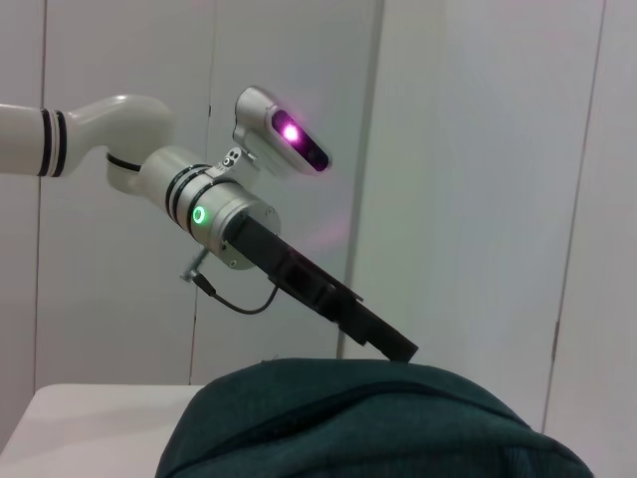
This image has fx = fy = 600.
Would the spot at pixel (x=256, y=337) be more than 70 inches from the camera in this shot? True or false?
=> false
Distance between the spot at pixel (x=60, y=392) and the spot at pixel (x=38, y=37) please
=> 58.5 centimeters
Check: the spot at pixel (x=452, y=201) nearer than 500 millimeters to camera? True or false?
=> false
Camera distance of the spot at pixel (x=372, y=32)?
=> 106.2 centimeters
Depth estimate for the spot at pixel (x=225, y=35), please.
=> 103.0 centimeters
